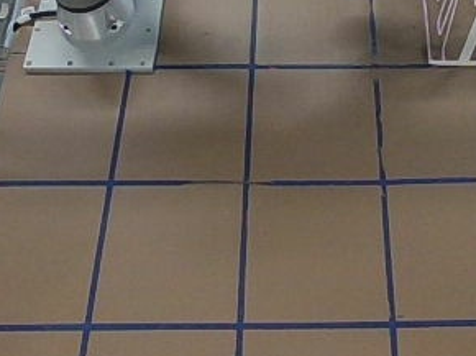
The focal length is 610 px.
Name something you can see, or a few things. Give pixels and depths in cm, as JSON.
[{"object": "white wire cup rack", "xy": [458, 30], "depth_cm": 121.2}]
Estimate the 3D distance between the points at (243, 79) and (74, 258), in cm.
43.2
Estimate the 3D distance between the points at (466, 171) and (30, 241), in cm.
75.4
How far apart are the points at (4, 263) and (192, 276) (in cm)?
31.5
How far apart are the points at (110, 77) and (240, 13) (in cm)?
28.7
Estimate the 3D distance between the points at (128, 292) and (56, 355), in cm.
13.4
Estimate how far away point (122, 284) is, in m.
0.979
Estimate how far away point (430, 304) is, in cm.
95.8
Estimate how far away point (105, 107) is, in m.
1.140
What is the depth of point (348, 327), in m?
0.944
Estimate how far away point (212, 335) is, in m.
0.939
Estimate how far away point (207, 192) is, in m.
1.055
